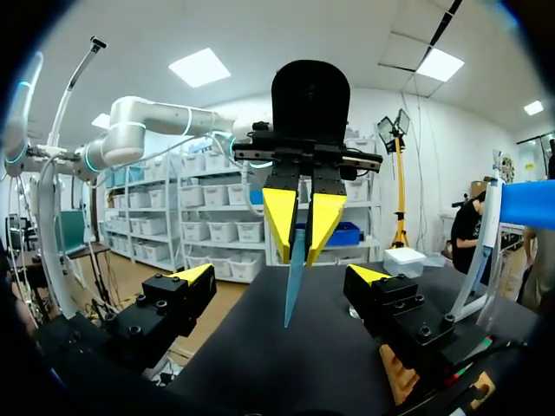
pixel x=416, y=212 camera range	2.0 m
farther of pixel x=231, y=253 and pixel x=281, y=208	Pixel x=231, y=253
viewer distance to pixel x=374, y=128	1.7 m
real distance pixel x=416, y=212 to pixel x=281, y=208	2.7 m
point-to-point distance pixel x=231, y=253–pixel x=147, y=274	1.4 m
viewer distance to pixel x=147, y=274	2.0 m
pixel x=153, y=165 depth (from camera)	2.2 m
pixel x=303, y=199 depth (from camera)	1.9 m
